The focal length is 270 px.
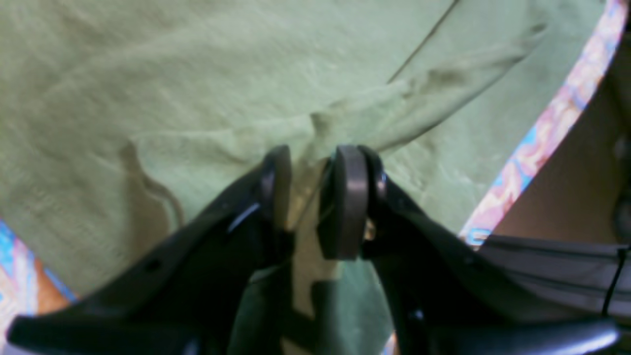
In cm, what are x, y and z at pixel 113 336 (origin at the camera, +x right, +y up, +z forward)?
(-3.1, -2.4, 4.0)

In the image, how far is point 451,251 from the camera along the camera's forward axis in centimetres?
6.6

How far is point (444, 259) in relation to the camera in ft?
0.211

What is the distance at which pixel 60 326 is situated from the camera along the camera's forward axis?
4.1 centimetres

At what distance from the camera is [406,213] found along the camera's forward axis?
8.1 cm

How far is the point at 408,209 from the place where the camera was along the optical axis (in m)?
0.084

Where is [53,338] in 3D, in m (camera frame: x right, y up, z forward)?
(-0.041, -0.024, 0.040)

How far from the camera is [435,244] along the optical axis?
6.8 centimetres

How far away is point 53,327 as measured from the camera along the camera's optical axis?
4.1 centimetres

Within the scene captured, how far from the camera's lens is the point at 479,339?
4.2cm

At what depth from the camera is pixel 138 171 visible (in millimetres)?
121

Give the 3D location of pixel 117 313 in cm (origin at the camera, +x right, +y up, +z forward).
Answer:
(-3.7, -2.4, 4.8)
